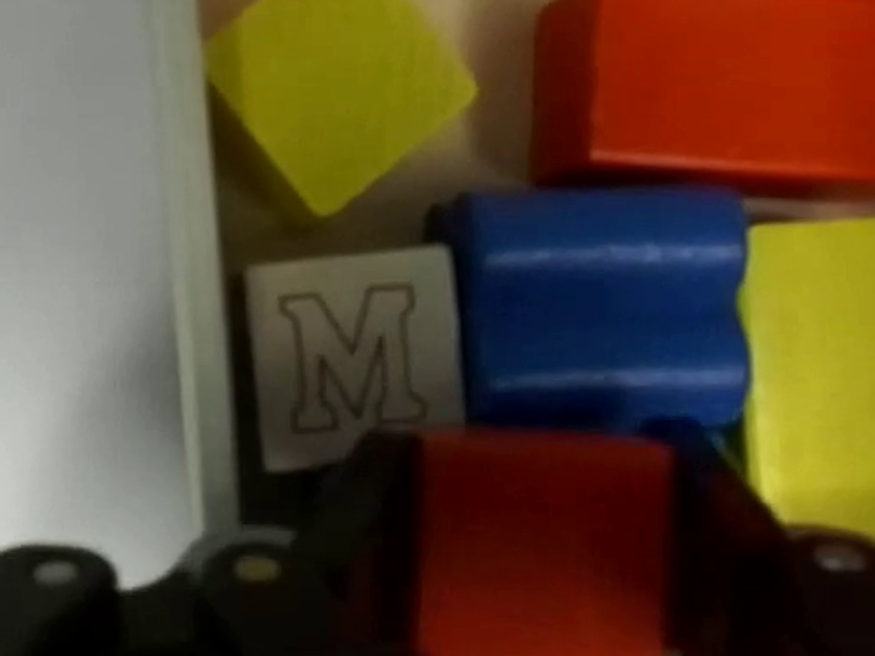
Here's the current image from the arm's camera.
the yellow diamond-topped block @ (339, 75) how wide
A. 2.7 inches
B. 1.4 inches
B
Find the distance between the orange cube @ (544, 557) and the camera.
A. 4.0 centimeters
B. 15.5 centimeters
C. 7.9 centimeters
B
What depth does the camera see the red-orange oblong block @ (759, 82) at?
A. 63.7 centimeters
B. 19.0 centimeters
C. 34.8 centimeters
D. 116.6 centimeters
B
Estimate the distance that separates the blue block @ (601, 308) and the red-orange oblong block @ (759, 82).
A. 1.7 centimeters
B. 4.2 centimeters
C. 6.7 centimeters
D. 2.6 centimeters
B
